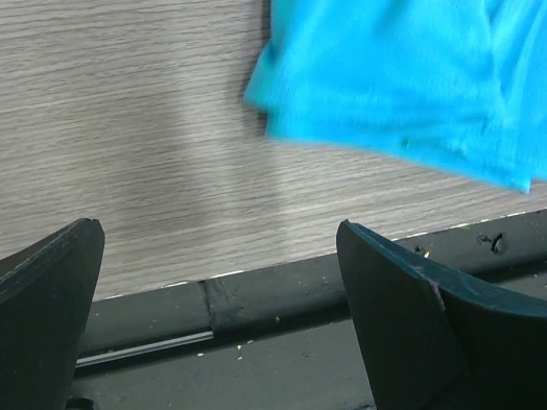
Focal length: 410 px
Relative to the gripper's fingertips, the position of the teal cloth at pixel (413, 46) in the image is higher.
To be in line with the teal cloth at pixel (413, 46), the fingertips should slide 10.4 centimeters to the right.
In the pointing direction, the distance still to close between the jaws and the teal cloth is 11.5 centimeters.
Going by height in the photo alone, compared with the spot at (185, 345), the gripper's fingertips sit higher.
